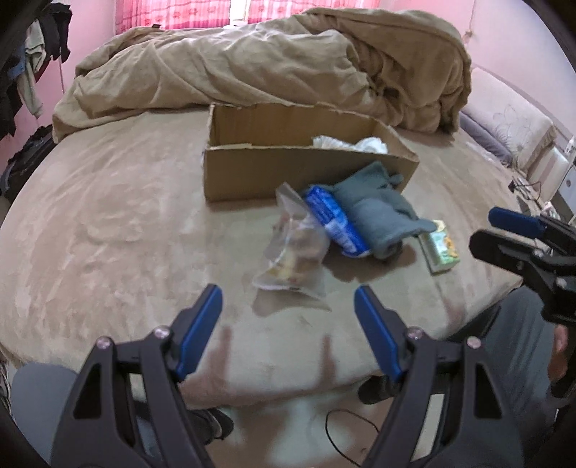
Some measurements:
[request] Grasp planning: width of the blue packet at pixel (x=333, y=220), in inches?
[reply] The blue packet at pixel (x=333, y=220): about 0.8 in.
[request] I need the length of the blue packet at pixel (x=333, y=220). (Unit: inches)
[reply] around 2.9 in
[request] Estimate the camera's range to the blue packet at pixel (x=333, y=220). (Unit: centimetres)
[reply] The blue packet at pixel (x=333, y=220) sits about 17.9 cm away.
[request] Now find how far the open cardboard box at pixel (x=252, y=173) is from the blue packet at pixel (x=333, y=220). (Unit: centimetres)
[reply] Close to 8.8 cm.
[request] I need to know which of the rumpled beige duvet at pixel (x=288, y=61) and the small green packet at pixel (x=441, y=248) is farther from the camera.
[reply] The farther one is the rumpled beige duvet.
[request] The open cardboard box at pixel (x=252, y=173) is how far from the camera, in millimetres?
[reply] The open cardboard box at pixel (x=252, y=173) sits about 204 mm away.
